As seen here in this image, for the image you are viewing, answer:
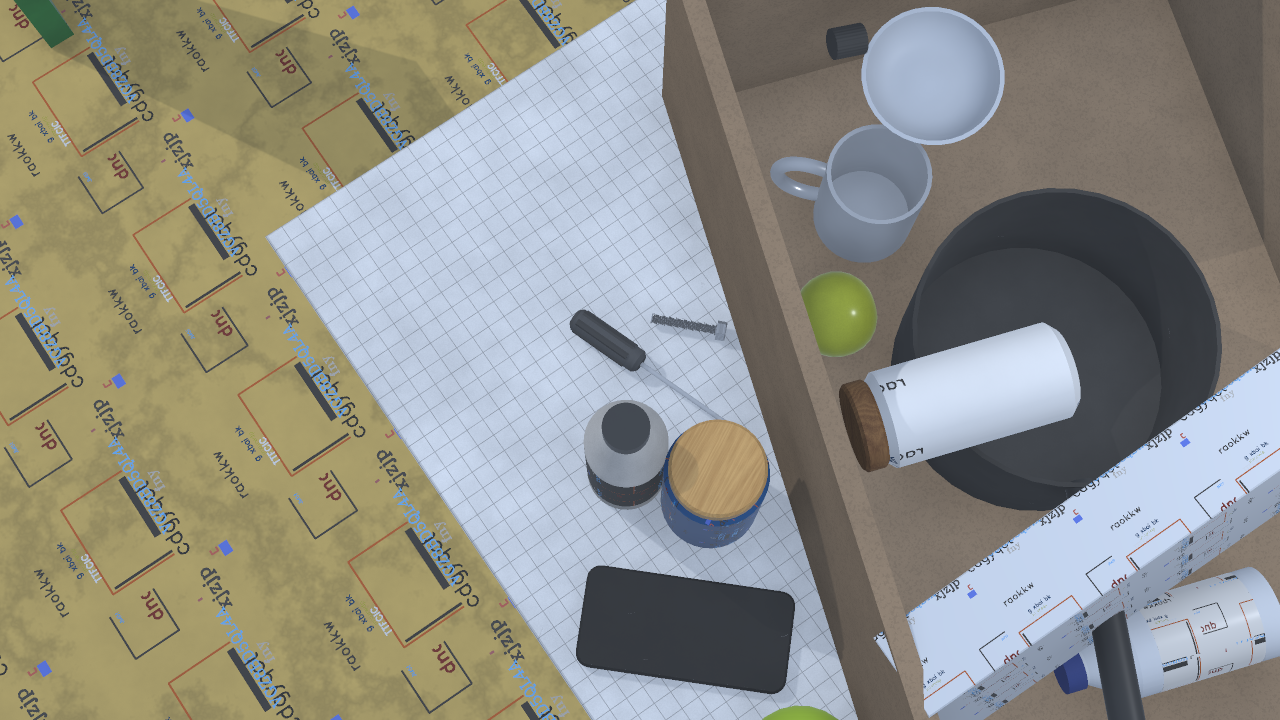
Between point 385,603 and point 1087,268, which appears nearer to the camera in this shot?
point 1087,268

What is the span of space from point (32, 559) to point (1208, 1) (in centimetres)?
155.3

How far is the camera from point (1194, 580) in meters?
1.191

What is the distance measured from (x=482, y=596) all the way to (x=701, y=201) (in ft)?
3.338

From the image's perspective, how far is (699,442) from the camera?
42.71 inches

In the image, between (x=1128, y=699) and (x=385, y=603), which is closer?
(x=1128, y=699)

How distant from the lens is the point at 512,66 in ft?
7.537

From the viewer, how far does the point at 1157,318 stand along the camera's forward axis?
1.209m

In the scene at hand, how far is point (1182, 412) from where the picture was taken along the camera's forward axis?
1.151 metres

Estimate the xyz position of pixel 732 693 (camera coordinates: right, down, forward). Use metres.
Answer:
(0.063, 0.227, 1.174)

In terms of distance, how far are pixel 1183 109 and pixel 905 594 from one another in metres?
0.419

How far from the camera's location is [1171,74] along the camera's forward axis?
1282mm

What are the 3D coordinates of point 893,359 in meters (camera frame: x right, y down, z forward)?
(0.178, 0.000, 1.213)

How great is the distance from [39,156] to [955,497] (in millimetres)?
1506

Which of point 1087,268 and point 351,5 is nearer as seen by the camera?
point 1087,268

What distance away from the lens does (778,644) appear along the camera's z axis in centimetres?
117.4

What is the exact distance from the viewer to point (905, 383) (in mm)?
1046
